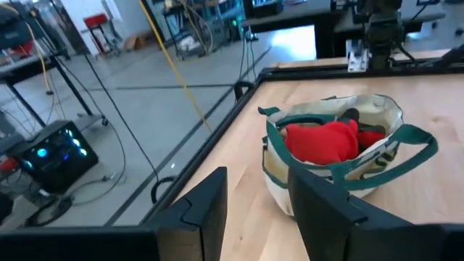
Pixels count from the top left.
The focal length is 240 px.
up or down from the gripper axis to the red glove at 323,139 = Down.
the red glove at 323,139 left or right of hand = Right.
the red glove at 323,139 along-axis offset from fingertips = 17 centimetres.
